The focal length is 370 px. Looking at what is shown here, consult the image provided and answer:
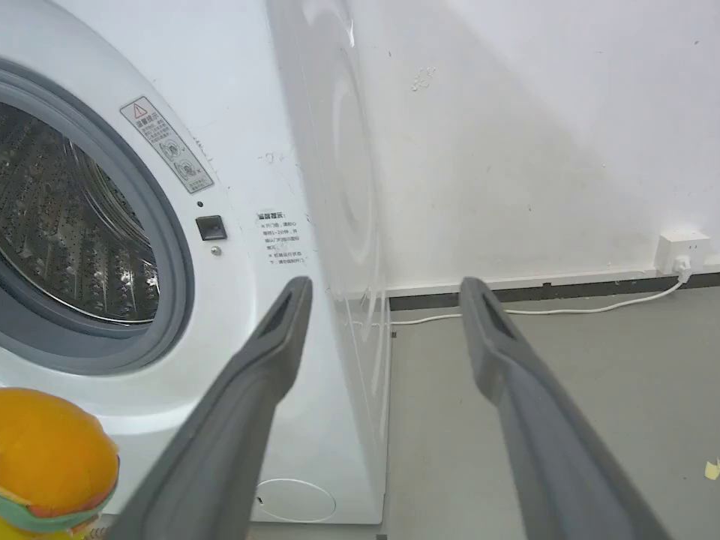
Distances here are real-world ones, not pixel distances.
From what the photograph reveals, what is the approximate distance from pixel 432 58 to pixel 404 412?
0.705 meters

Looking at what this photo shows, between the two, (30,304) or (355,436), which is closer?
(355,436)

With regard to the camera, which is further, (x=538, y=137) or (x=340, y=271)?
(x=538, y=137)

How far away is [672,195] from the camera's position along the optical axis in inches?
31.51

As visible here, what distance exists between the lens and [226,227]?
34.4 centimetres

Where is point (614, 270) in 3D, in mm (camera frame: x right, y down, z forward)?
(648, -2, 895)

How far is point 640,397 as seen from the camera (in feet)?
2.146

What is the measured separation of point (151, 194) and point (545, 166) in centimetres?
77.7

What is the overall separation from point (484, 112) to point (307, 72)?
1.883 feet

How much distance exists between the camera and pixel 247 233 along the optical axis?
1.052ft

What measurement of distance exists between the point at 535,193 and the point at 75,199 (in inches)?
33.56

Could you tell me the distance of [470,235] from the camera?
2.952 feet

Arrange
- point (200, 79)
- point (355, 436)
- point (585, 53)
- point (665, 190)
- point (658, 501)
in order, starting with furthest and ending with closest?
point (665, 190), point (585, 53), point (658, 501), point (355, 436), point (200, 79)

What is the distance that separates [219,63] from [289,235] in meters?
0.129

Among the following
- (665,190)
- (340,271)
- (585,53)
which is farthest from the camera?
(665,190)

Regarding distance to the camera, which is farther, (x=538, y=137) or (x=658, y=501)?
(x=538, y=137)

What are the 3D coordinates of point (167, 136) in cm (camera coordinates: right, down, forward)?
(-15.6, -10.9, 31.4)

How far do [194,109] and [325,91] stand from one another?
143 millimetres

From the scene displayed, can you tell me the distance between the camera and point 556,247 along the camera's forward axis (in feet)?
2.911

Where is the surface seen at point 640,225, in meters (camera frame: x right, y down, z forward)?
(0.670, -0.109, 0.839)

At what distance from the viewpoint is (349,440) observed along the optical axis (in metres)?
0.436

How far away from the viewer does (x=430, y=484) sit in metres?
0.583

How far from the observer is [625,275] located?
89.1cm
